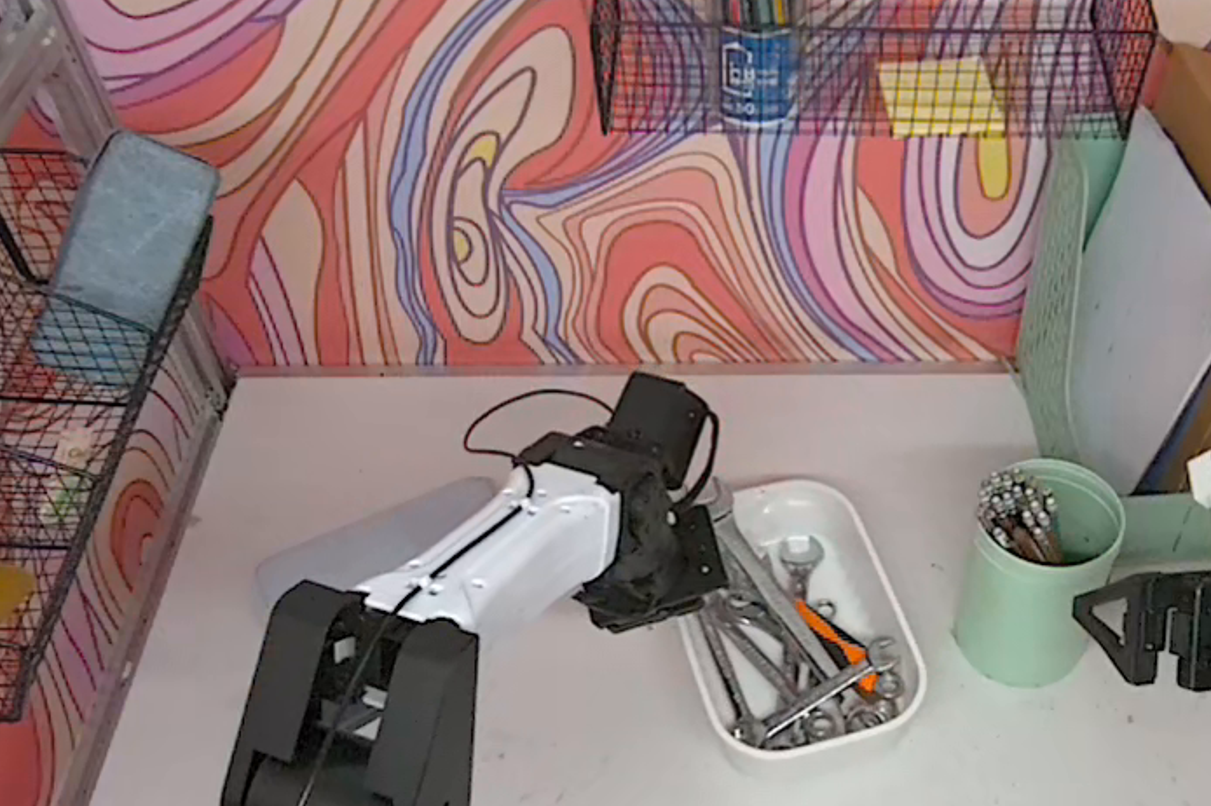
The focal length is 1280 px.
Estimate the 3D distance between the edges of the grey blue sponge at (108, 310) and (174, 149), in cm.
11.3
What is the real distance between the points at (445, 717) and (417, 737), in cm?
1.5
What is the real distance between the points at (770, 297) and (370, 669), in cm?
70.3
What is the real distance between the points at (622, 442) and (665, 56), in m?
0.383
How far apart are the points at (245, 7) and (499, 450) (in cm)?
48.2
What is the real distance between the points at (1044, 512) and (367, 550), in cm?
57.6
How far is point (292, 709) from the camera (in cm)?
55.5
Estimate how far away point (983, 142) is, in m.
1.087
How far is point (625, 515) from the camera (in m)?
0.736
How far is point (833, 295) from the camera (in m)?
1.212
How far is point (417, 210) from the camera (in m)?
1.127
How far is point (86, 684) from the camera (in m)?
1.056
